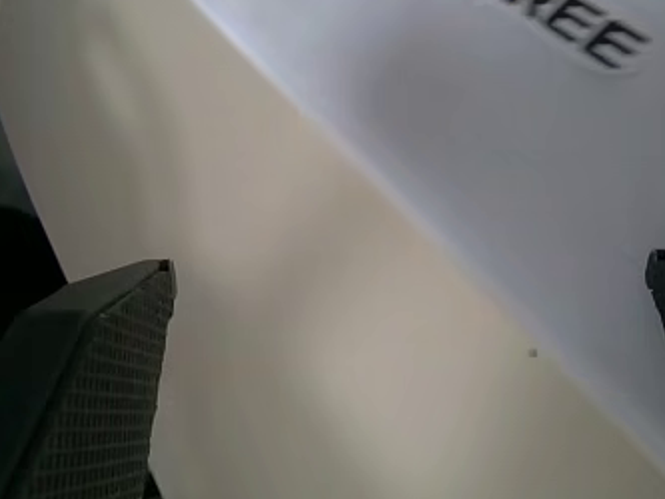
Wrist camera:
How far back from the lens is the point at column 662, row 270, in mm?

Maybe 99 millimetres.

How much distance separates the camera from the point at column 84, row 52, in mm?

It's roughly 303 millimetres from the lens.

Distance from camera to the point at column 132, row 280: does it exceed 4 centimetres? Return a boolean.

True

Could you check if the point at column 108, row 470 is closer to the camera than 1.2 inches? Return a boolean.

False

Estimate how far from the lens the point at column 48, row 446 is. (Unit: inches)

The camera is 2.5 inches from the point at column 48, row 446.

